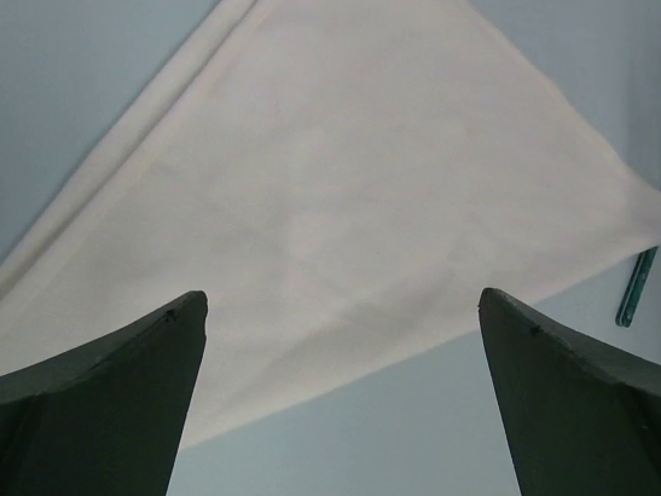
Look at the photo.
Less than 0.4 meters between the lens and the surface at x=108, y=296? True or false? true
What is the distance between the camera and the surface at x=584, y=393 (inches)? Depth: 3.3 inches.
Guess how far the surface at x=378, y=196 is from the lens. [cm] 31.6 centimeters.
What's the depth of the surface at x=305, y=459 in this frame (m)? It's 0.283 meters away.
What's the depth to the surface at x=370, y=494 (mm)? About 303 millimeters from the camera.
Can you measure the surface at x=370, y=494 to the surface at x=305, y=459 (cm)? My estimate is 5.6 centimeters.
